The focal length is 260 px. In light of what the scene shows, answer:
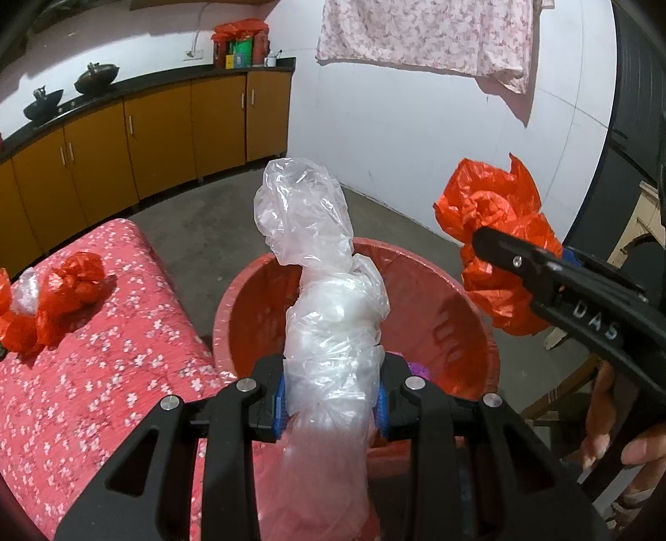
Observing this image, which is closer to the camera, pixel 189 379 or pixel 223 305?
pixel 189 379

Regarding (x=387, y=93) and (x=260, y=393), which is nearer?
(x=260, y=393)

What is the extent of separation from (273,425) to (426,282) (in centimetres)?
28.7

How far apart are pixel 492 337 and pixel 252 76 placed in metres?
1.779

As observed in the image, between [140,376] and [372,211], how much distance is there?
138.0 centimetres

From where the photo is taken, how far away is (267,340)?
30.6 centimetres

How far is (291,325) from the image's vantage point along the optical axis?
0.094 m

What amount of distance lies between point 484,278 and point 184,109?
5.333 feet

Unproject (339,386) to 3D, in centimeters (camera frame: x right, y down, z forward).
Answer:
(0.2, 3.8, 7.8)

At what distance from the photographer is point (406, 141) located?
46.63 inches

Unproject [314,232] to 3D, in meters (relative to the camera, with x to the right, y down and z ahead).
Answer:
(-0.008, -0.016, 0.111)

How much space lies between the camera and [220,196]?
4.628ft

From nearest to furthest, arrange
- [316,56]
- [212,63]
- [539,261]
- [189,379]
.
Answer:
[539,261] → [189,379] → [316,56] → [212,63]

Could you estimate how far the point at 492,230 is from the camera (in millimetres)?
118

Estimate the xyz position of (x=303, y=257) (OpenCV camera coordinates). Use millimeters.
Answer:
(-12, -5, 110)

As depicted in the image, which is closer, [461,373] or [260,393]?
[260,393]

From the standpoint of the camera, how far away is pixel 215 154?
142.9 centimetres

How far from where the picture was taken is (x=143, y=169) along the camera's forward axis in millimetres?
1106

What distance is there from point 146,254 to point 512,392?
3.420ft

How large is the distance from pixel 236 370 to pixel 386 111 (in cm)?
139.4

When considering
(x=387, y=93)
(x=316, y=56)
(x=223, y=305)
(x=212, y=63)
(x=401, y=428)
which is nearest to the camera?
(x=401, y=428)

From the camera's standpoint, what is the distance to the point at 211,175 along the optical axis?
5.212ft

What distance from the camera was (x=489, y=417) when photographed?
5.5 centimetres
